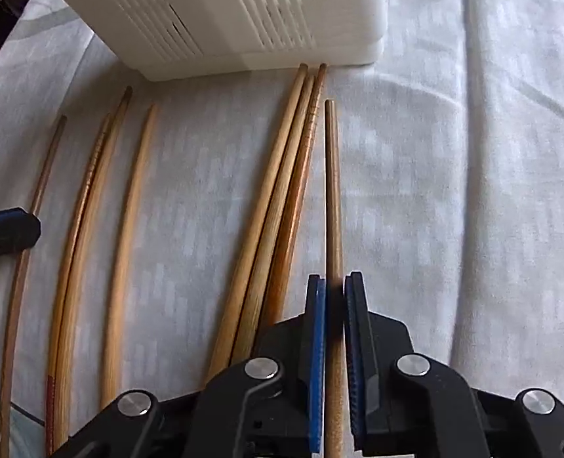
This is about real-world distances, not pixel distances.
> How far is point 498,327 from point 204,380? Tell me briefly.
I'd say 11.6 cm.
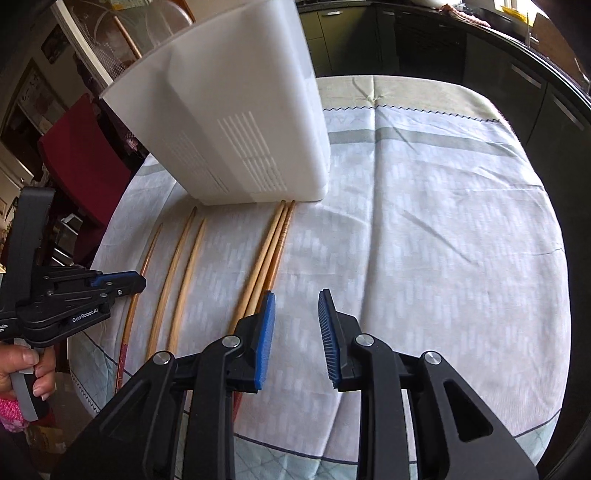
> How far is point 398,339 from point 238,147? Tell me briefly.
I'd say 16.3 cm.
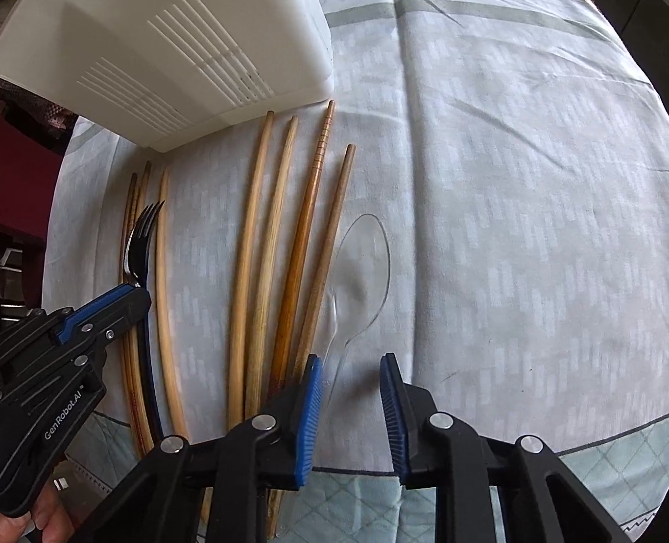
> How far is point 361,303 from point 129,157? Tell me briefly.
I'd say 22.1 cm.
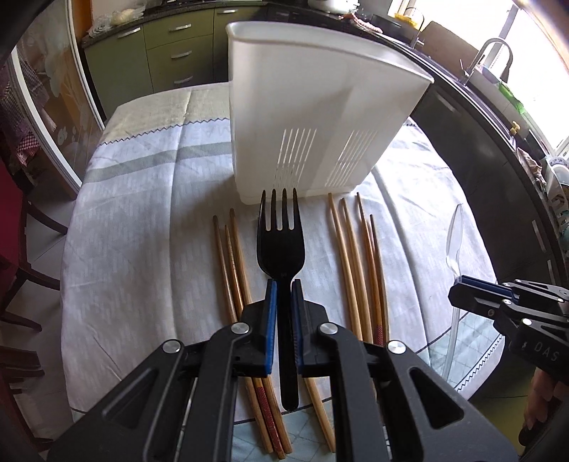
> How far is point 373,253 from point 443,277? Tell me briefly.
I'd say 11.3 cm.
